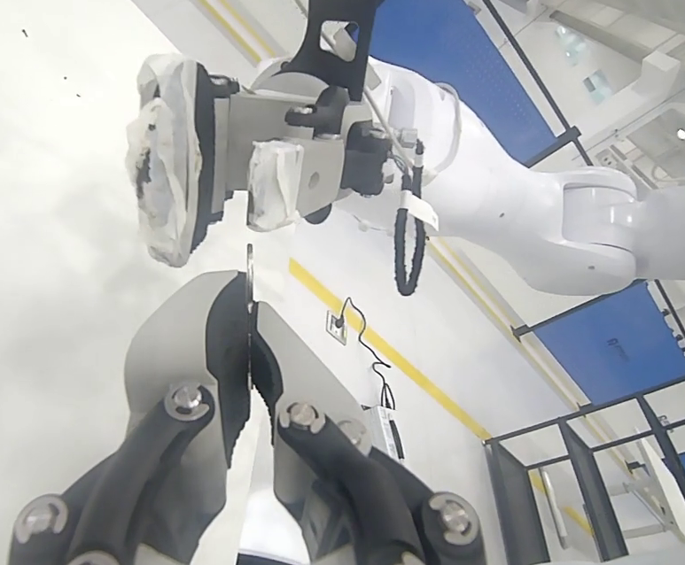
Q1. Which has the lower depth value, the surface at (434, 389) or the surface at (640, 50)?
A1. The surface at (434, 389)

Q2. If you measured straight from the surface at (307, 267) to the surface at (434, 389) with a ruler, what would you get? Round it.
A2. 3 ft

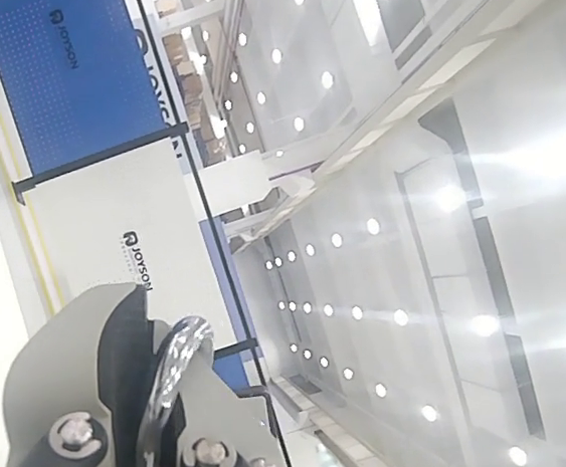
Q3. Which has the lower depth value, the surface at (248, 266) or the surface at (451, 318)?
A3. The surface at (451, 318)

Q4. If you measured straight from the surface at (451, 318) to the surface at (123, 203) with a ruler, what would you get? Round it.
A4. 12 ft

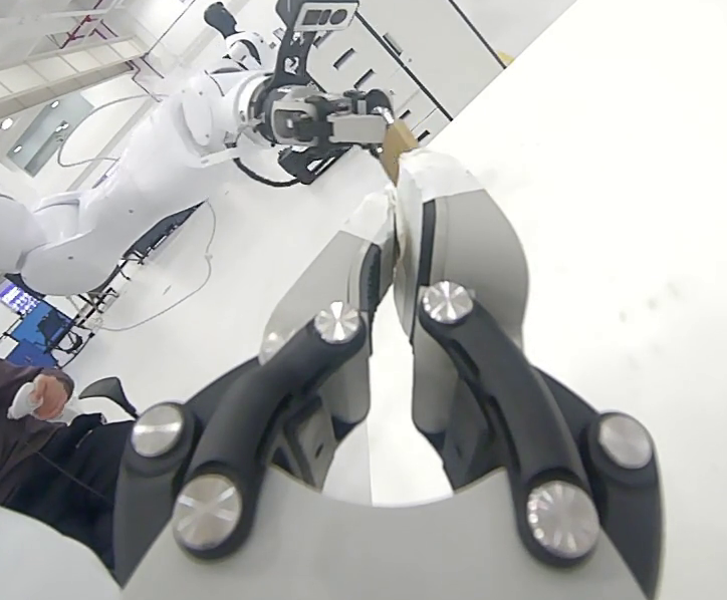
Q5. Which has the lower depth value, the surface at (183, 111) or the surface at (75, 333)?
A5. The surface at (183, 111)

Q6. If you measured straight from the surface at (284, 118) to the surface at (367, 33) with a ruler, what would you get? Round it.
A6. 5 ft

